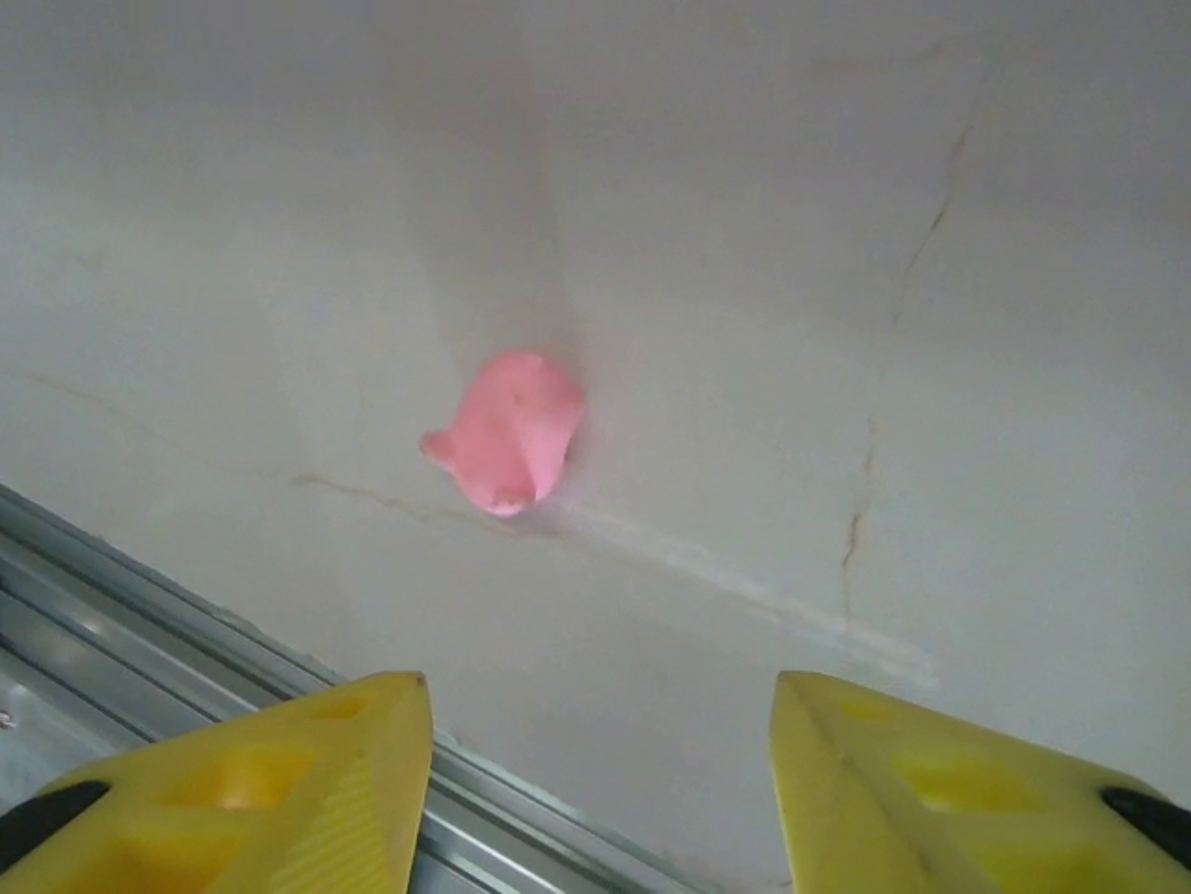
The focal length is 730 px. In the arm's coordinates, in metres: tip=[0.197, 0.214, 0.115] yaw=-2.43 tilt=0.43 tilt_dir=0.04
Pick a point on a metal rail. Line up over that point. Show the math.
Metal rail: pixel (112, 596)
Where the gripper would land: (735, 500)
Gap right in the picture ≈ -0.245 m
Gap up in the picture ≈ -0.066 m
Picture right, in the arm's axes = (cos(yaw), sin(yaw)) = (cos(-2.43), sin(-2.43)) = (-0.757, -0.653)
Picture up, in the arm's axes = (-sin(yaw), cos(yaw)) = (0.653, -0.757)
Move = gap right × picture right + gap up × picture up = -0.245 × (-0.757, -0.653) + (-0.066) × (0.653, -0.757) = (0.142, 0.210) m
Target = tip + move = (0.197, 0.214) + (0.142, 0.210) = (0.339, 0.424) m
Distance to move = √(0.142² + 0.210²) = 0.254 m
Lined up to begin with (within 0.02 m)? 0.254 ≥ 0.02, so no
